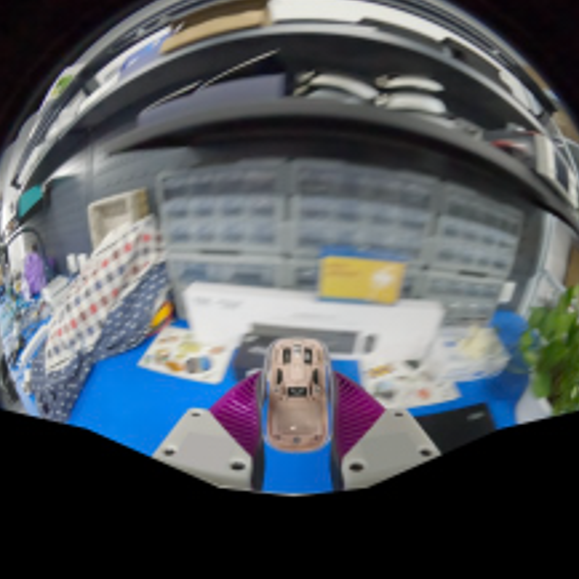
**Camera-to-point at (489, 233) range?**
36.2 cm.

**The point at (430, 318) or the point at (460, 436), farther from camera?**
The point at (430, 318).

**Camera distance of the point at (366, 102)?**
27.5 cm.

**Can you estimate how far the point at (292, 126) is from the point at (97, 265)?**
53.1 cm.

